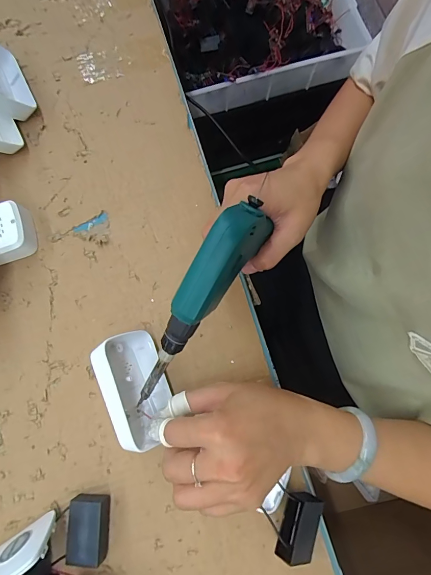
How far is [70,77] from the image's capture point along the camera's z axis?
0.392 meters

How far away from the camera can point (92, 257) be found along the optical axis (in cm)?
34.8

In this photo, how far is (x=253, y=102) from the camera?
2.767 ft

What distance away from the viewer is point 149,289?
13.48 inches

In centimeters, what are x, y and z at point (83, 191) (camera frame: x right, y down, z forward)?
(-14.7, -10.6, 36.5)

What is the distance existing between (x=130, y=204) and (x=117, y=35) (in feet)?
0.732

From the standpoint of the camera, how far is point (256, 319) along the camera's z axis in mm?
338

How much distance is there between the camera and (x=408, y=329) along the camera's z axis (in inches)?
9.59

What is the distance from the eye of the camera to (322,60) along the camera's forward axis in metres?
0.775

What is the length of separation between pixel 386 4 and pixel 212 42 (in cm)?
135.1

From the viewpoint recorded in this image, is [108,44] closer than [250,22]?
Yes

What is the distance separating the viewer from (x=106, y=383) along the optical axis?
279 mm

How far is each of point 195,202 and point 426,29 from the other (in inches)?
9.02

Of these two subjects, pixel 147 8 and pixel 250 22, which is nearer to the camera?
pixel 147 8

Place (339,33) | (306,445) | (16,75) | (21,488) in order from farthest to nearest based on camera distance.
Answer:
(339,33) > (16,75) > (21,488) > (306,445)

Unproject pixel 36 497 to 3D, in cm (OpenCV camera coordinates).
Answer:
(-16.2, 19.0, 30.0)

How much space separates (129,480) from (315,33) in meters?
0.972

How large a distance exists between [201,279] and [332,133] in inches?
9.04

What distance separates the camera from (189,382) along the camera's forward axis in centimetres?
32.2

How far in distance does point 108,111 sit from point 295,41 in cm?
63.1

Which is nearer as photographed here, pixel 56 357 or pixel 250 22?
pixel 56 357

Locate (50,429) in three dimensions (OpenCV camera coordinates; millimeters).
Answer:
(-156, 133, 313)

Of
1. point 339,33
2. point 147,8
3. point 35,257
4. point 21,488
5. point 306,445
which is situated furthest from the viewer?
point 339,33
